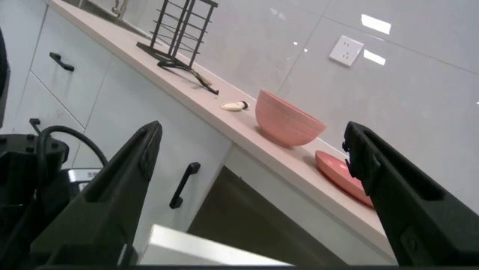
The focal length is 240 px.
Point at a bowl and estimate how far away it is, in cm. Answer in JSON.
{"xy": [290, 127], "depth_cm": 41.1}
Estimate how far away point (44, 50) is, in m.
0.77
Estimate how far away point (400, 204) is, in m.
0.08
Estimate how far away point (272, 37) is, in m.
1.01
